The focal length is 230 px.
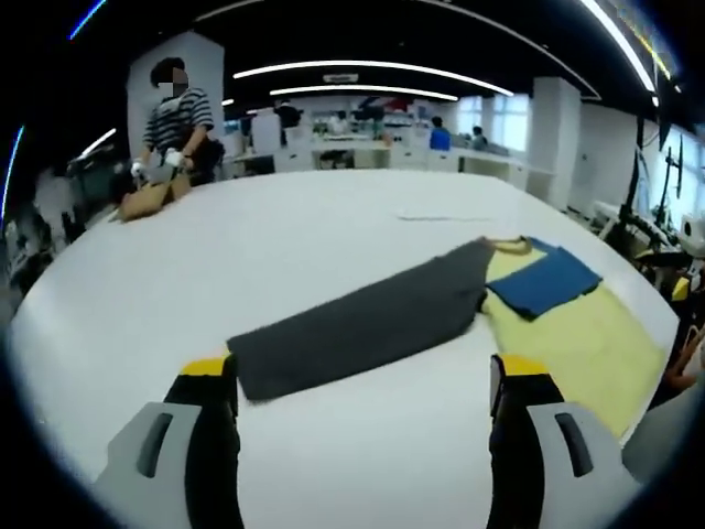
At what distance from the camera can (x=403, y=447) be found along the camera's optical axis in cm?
13.4

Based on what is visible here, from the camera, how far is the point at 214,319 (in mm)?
241

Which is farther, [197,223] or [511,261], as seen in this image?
[197,223]

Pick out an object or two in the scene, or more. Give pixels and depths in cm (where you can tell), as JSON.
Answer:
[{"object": "dark grey sleeve", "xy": [364, 325], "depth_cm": 24.7}, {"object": "white table", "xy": [275, 254], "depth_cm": 37.3}, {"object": "striped shirt", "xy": [176, 121]}]

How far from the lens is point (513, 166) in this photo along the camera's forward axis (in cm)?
237.4

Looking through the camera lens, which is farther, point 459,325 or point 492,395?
point 459,325

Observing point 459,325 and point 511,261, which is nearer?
point 459,325

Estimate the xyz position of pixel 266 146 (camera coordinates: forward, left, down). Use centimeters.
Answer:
(201.2, 96.8, -114.1)

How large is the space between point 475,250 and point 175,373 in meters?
0.48

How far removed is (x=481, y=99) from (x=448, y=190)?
6.13 metres

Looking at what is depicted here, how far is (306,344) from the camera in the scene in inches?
8.77

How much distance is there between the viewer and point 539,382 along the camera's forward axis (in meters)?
0.06

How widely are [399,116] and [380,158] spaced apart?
3629mm

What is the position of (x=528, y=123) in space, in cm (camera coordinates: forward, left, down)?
(329.5, -341.5, -279.3)

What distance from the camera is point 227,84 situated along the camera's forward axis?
3518 mm

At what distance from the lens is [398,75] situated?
469.4 cm

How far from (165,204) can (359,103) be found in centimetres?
609.6

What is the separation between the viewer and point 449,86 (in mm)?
4785
